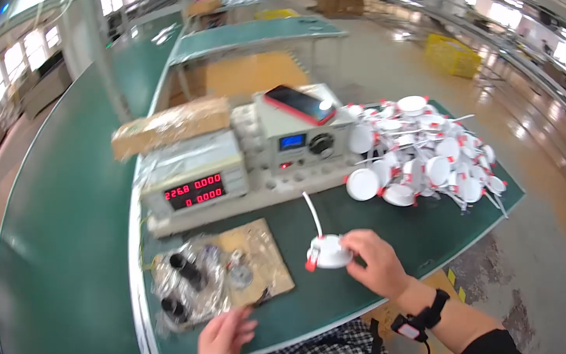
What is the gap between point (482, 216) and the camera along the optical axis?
1.598 ft

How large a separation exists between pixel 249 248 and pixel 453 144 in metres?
0.554

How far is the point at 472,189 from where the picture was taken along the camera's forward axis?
499 mm

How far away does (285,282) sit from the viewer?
0.427 meters

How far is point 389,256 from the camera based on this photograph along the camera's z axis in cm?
31.5

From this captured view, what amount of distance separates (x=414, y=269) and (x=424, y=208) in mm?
161

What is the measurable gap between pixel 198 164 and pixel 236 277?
22.4cm

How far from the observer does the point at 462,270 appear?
1.044 metres

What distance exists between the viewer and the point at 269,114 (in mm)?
515

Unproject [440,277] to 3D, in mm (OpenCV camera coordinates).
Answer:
(861, 570, 1028)

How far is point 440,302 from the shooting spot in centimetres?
27.8

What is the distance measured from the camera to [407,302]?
0.303 m

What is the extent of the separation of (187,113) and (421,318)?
606mm

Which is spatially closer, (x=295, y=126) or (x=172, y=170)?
(x=172, y=170)

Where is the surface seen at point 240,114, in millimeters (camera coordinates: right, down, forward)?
(-140, -196, 731)

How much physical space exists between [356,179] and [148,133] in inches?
19.67

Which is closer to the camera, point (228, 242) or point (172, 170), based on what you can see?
point (172, 170)

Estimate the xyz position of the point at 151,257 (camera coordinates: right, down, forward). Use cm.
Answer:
(-31.2, 17.8, 46.8)

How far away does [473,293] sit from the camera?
94.0 cm

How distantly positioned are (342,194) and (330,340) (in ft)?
1.168
